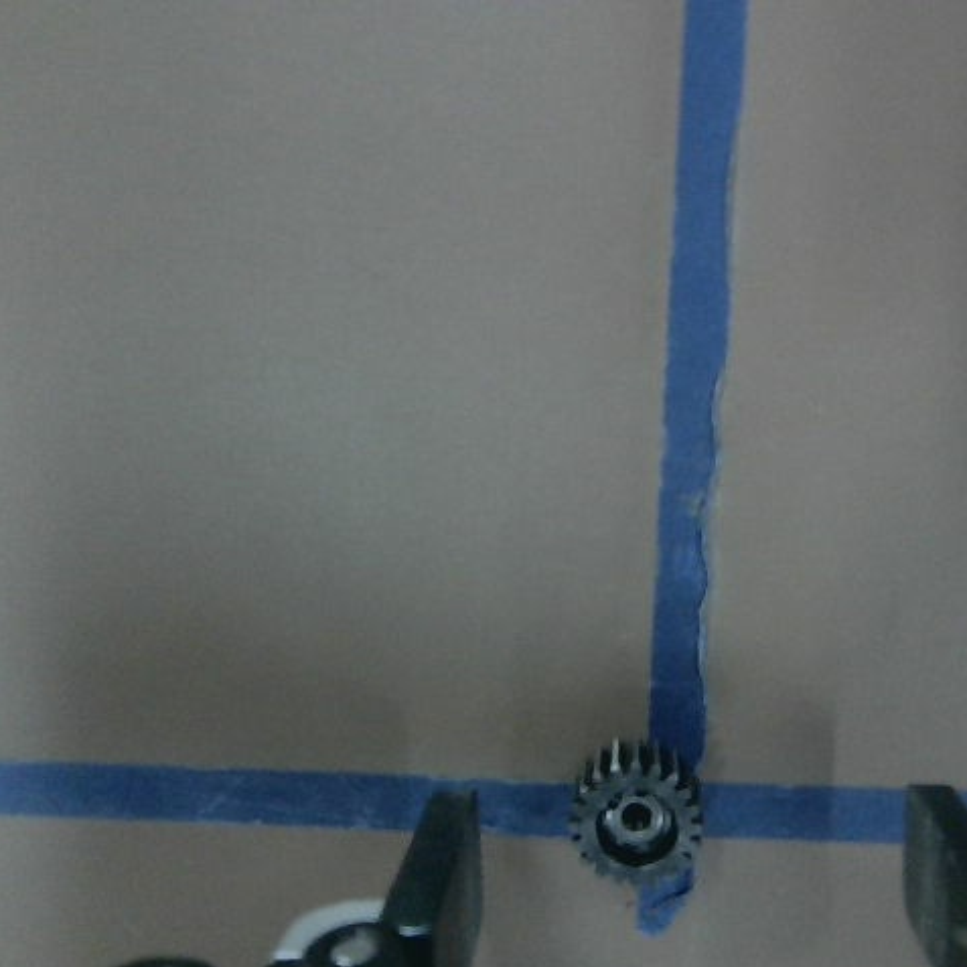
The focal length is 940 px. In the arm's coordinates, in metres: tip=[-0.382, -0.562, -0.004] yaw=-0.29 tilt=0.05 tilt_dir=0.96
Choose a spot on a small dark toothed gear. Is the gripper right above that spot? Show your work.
Small dark toothed gear: at (635, 815)
Where the gripper would land: (688, 827)
Error right in the image ≈ -0.009 m
Error up in the image ≈ 0.003 m
Image right, in the arm's axes = (cos(yaw), sin(yaw)) = (cos(-0.29), sin(-0.29)) = (0.958, -0.286)
Image up, in the arm's axes = (-sin(yaw), cos(yaw)) = (0.286, 0.958)
Move = error right × image right + error up × image up = -0.009 × (0.958, -0.286) + 0.003 × (0.286, 0.958) = (-0.008, 0.005) m
New position = tip + move = (-0.382, -0.562) + (-0.008, 0.005) = (-0.390, -0.557) m
Length of the move = √((-0.008)² + 0.005²) = 0.009 m
Lined up (within 0.02 m)? 0.009 < 0.02, so yes
